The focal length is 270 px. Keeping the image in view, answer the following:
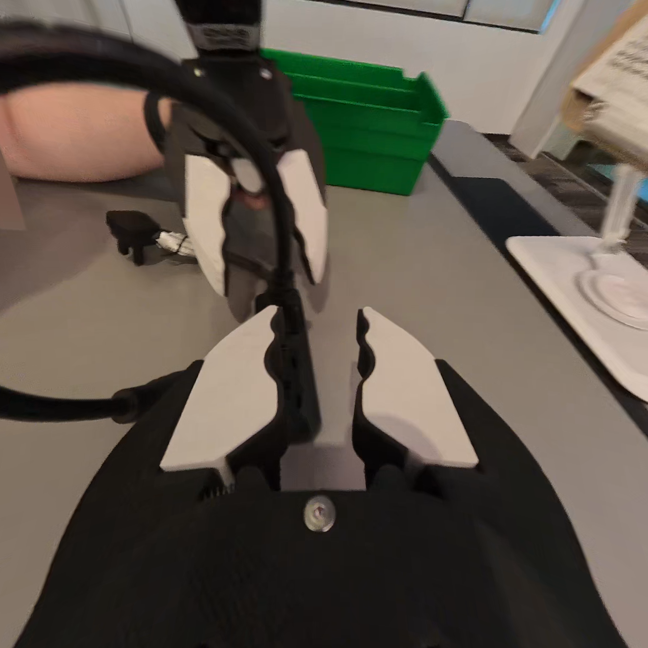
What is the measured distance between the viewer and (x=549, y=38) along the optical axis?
2.250 meters

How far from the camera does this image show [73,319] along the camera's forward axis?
223mm

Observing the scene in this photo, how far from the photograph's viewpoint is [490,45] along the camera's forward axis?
2.232m

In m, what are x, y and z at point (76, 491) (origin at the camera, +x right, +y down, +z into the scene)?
(-0.142, 0.096, 0.156)

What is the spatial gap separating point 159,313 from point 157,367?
5.3 centimetres

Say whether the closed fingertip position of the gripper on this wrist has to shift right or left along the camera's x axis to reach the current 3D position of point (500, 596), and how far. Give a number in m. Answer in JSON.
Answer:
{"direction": "right", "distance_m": 0.028}

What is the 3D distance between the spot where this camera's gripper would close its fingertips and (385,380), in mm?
68

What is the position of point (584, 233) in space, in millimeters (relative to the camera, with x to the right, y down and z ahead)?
(370, -130, 387)

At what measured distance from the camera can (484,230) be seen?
1.201 ft

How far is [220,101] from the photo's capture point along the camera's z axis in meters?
0.078

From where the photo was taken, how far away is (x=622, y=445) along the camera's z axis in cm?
20.4

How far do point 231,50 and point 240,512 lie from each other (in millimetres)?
243

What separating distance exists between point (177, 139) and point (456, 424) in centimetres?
22.2

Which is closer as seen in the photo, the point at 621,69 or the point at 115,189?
the point at 621,69

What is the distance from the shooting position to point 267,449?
71 millimetres

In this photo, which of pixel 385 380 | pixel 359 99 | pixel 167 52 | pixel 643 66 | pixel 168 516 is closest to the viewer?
pixel 168 516

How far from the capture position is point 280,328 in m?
0.122

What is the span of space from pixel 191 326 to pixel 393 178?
329 millimetres

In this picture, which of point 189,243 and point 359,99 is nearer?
point 189,243

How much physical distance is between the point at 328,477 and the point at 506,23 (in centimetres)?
353.3

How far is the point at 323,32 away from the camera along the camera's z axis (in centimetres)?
204.2

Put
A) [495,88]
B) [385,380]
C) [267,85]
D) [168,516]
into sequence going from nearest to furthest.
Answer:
[168,516]
[385,380]
[267,85]
[495,88]

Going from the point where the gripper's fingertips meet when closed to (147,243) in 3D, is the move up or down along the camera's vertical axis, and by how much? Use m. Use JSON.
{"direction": "up", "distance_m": 0.068}

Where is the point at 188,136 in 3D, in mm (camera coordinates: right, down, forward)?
(-89, -123, 178)

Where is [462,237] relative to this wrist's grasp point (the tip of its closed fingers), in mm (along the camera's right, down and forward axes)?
(180, -106, 206)

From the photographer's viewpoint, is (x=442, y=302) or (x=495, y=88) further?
(x=495, y=88)

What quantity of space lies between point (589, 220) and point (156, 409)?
2.807 metres
